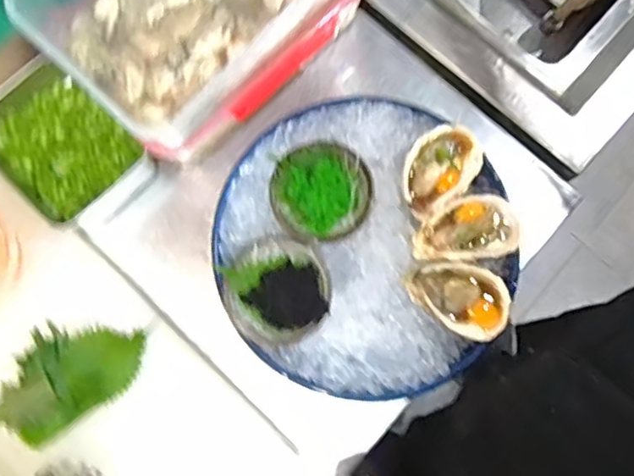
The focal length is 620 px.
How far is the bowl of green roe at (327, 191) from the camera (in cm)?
49.2
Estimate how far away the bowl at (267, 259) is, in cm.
47.3
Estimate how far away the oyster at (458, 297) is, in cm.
48.4
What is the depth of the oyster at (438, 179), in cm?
50.5
